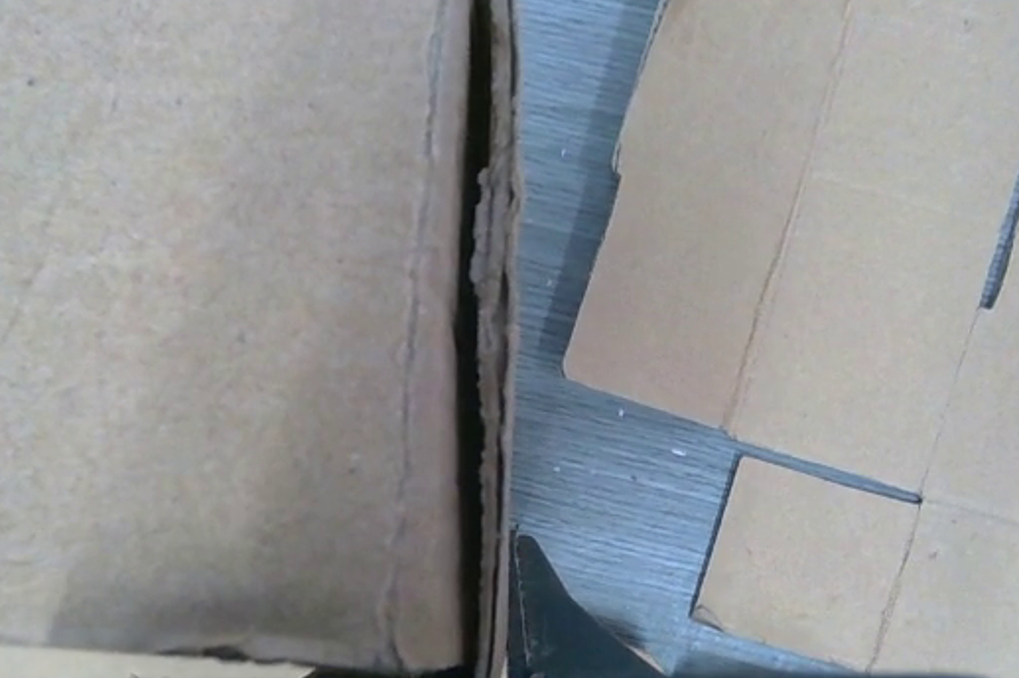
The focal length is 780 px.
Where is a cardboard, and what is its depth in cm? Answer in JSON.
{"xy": [799, 576], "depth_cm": 23.9}
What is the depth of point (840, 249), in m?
0.235
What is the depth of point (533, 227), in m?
0.241
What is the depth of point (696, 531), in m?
0.242
